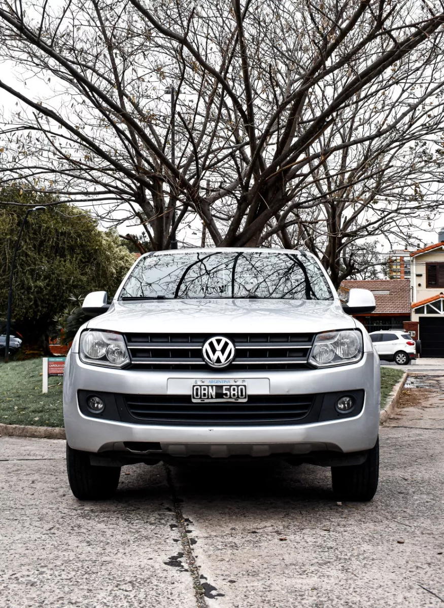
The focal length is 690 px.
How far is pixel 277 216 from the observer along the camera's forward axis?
13.3 m

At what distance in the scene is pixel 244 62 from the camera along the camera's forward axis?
9.45 metres

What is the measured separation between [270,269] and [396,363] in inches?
1165

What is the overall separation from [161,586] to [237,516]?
1286mm

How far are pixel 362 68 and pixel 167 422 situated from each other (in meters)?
9.14

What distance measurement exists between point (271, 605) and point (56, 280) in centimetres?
3084

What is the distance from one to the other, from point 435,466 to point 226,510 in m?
2.35

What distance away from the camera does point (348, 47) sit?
9.59 metres

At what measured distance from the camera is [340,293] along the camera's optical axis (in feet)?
74.0

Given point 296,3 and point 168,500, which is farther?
point 296,3

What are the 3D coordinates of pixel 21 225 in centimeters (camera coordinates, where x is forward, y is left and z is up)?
(3300, 962, 378)

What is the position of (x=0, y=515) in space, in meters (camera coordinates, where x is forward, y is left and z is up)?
(4.25, 1.36, -1.31)

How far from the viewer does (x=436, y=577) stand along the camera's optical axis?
123 inches

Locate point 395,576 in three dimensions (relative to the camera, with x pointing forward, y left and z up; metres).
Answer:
(3.16, -0.79, -1.25)

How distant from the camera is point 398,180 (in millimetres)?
12023

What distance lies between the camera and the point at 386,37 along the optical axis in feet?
32.5

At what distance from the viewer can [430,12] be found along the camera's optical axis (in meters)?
8.84

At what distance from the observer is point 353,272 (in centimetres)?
1886

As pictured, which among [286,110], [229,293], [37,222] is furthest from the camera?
[37,222]

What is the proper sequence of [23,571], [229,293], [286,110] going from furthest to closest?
[286,110]
[229,293]
[23,571]

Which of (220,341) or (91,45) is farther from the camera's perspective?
(91,45)

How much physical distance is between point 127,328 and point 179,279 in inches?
53.1

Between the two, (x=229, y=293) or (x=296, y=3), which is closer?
(x=229, y=293)
